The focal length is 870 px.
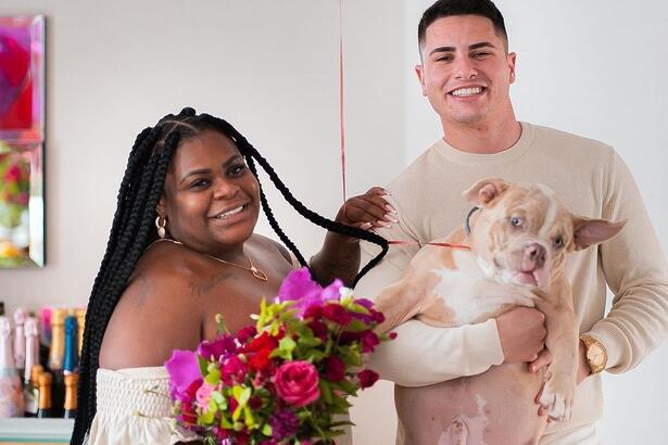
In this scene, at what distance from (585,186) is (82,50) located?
2.32 metres

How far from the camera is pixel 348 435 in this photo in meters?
1.71

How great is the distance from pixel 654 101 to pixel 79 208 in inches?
81.9

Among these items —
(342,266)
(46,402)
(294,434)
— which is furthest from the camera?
(46,402)

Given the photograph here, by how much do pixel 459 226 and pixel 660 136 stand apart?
2.74 ft

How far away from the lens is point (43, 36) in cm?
321

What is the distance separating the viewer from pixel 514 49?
7.14 ft

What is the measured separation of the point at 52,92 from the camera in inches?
127

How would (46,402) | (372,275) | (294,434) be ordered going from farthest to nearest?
(46,402)
(372,275)
(294,434)

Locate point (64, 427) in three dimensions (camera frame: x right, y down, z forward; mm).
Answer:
(-910, 692, 2941)

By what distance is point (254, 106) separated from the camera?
3.14m

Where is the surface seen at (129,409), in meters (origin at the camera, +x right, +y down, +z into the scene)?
(-0.33, 0.30, 1.40)

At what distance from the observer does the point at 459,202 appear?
55.6 inches

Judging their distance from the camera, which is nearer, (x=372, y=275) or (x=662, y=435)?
(x=372, y=275)

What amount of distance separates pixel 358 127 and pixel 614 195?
5.61ft

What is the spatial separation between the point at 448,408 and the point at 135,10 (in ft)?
7.56

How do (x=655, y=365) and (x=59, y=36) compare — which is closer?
(x=655, y=365)

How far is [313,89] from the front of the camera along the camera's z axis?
10.3 ft

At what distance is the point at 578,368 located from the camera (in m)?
1.34

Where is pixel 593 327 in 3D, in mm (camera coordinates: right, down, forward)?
(426, 172, 1428)

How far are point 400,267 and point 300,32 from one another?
186 centimetres

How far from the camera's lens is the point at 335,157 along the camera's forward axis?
3107mm
